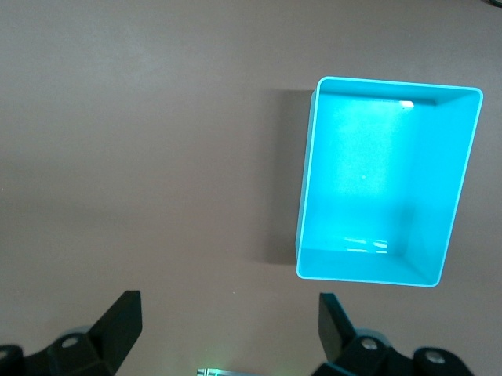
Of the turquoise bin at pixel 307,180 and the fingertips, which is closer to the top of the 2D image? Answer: The turquoise bin at pixel 307,180 is closer to the top edge than the fingertips.
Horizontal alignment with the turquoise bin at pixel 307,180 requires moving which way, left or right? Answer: Right, as far as I can tell.
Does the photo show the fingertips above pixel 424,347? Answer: Yes.
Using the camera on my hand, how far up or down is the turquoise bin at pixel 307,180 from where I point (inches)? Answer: You need 1.5 inches up.
